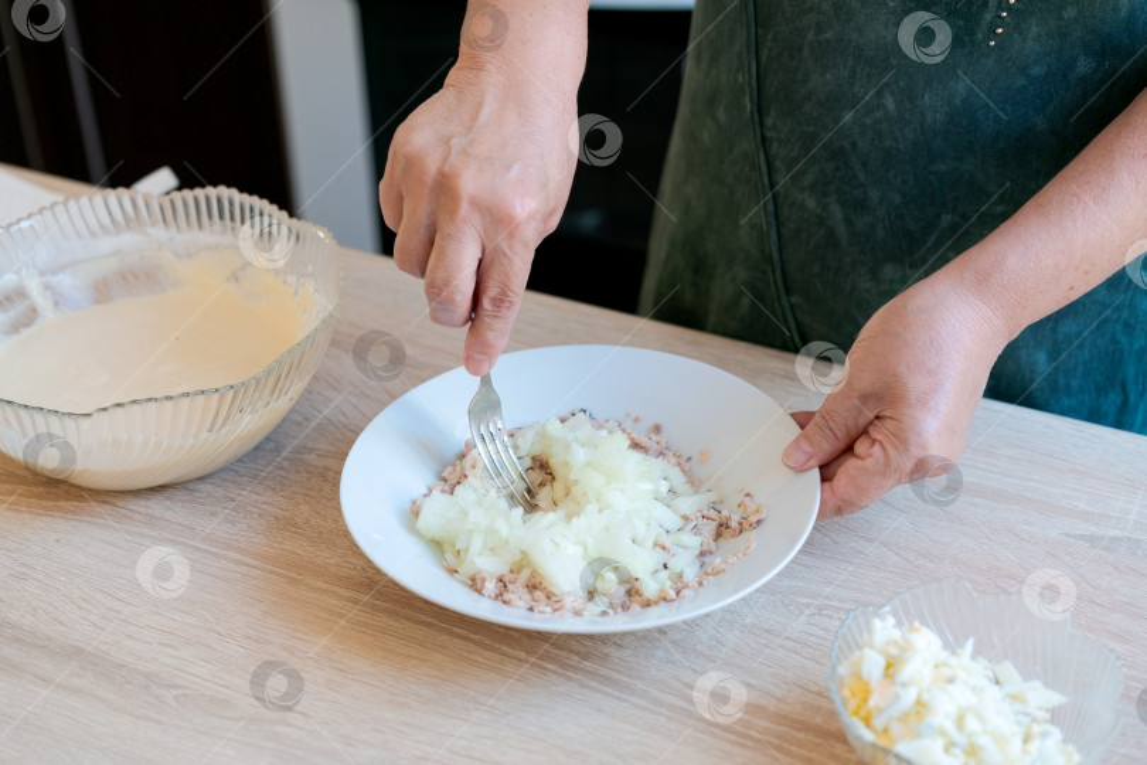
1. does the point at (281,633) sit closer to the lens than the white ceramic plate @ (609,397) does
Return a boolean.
True
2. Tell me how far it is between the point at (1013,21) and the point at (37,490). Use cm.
55.5
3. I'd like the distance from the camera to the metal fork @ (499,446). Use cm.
76.1
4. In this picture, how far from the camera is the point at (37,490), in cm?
78.0
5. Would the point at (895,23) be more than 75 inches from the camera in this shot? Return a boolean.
False
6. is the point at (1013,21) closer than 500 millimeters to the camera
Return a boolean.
False
